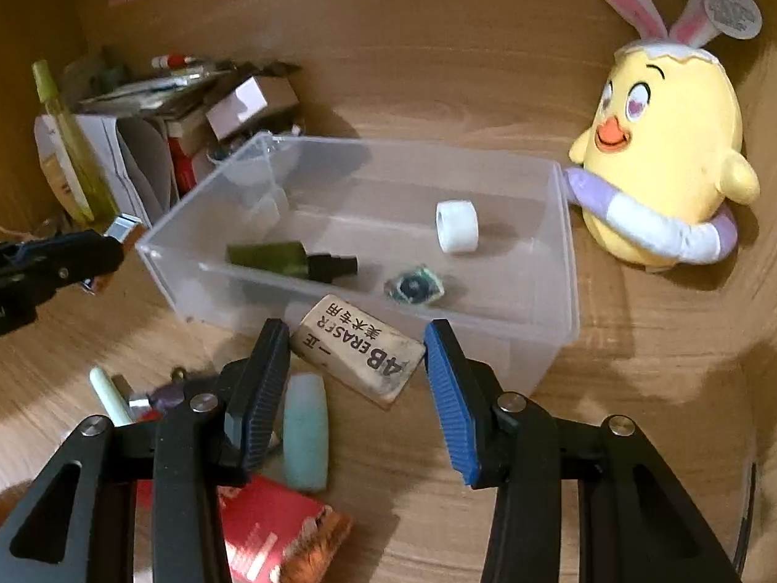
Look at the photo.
**Question:** From the image, estimate how long the eraser really is. In inches, please. Reply in plain English.
**Answer:** The object referred to as the eraser is roughly 1.6 in long.

**Question:** the eraser or the green bottle nearer to camera
Reply in plain English.
**Answer:** Of the two, the eraser and the green bottle, the one nearest the camera is the eraser.

**Question:** Roughly how far is the eraser at column 357, row 347 from the green bottle at column 275, row 260 in the actual scene in inches? Reply in plain English.
**Answer:** As the crow flies, the eraser to the green bottle is 5.5 in.

